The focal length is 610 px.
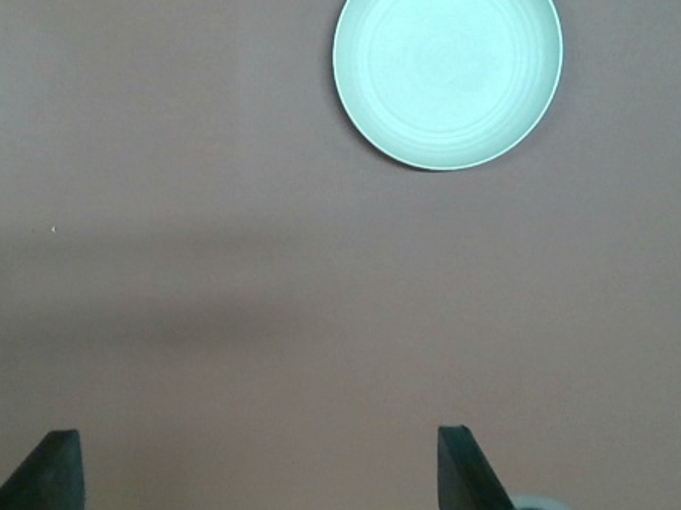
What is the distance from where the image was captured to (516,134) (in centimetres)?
61.0

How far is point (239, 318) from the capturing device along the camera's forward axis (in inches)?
25.87

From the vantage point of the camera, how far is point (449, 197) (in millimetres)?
637

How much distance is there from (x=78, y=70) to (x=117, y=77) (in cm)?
4.2

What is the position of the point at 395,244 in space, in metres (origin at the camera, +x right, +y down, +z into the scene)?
(0.058, -0.012, 0.645)

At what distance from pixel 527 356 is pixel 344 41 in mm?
385

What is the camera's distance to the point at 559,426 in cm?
68.8

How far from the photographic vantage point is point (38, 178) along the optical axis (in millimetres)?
623

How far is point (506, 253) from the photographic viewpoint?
0.65 metres

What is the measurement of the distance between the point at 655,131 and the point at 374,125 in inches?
11.31

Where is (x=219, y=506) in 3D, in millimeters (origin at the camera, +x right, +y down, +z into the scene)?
(-139, 287, 699)

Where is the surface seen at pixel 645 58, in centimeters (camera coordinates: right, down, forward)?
(30.7, -19.8, 61.4)

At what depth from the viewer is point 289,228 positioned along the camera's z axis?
0.64m

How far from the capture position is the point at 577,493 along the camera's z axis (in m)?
0.70

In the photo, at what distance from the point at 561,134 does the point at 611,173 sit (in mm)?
66

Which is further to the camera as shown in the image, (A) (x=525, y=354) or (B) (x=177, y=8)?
(A) (x=525, y=354)

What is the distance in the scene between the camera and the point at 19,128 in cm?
61.3

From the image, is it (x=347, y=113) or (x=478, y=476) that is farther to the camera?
(x=347, y=113)

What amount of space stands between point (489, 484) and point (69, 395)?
25.62 inches

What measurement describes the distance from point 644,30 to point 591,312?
0.964ft

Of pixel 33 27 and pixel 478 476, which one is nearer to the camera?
pixel 478 476
